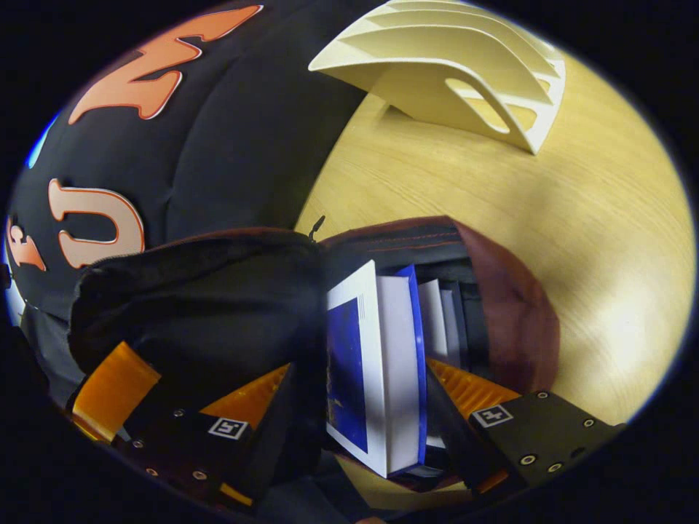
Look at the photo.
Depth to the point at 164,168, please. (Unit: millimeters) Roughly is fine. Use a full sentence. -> In this image, the depth of the point at 164,168 is roughly 291 millimeters.
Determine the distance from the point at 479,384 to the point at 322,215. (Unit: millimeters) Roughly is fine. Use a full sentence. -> The 3D distance between the point at 479,384 and the point at 322,215 comes to 418 millimeters.
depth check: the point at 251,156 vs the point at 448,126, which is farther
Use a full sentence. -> Looking at the point at 251,156 and the point at 448,126, the one further back is the point at 251,156.
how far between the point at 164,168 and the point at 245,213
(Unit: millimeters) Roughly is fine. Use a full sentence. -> The actual distance between the point at 164,168 and the point at 245,213 is close to 221 millimeters.
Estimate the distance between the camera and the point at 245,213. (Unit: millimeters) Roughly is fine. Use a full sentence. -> The scene depth at the point at 245,213 is 468 millimeters.
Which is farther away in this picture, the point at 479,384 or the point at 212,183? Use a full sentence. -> Between the point at 479,384 and the point at 212,183, the one lying at greater depth is the point at 212,183.
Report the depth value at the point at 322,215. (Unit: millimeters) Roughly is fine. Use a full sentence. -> The z-distance from the camera to the point at 322,215 is 448 millimeters.
